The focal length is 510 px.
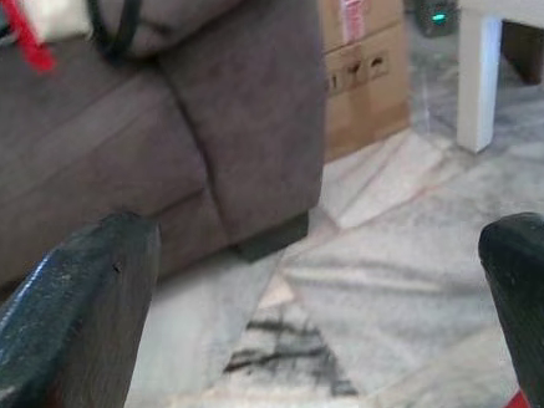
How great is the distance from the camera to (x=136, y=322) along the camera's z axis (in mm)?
89

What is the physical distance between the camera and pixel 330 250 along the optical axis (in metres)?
0.890

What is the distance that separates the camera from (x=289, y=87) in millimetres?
711

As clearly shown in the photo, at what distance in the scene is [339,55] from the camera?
36.73 inches

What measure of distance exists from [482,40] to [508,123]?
0.265 metres

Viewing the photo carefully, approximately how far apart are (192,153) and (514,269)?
634 millimetres

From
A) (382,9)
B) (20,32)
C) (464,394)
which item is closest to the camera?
(20,32)

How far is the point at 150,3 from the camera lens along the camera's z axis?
55.8cm

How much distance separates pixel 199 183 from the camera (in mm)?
733

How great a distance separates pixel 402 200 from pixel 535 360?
2.896 feet

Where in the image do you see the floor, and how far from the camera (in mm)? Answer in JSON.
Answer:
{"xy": [381, 315], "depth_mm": 774}

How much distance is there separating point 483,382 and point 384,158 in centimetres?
50.1

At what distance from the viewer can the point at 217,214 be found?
0.794m

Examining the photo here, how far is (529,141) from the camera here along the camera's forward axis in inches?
38.35

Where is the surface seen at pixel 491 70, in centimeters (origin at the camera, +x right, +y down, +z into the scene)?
(38.6, -23.7, 86.9)

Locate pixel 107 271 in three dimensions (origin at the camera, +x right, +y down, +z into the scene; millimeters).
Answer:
(-24, 10, 73)

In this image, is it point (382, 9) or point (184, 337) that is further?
point (382, 9)

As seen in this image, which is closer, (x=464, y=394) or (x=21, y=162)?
(x=21, y=162)
